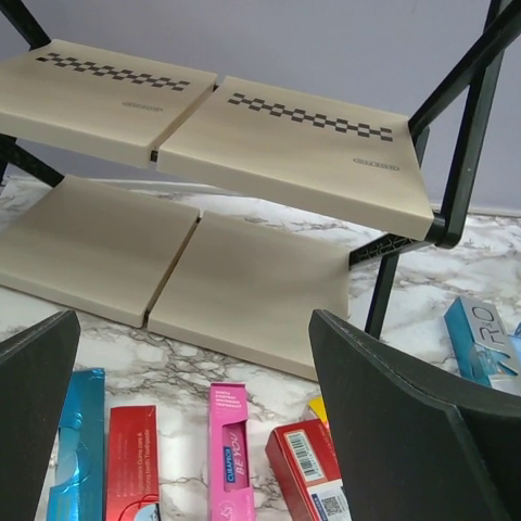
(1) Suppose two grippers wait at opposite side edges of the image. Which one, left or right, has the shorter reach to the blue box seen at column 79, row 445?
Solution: Left
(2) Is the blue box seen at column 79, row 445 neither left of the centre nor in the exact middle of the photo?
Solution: No
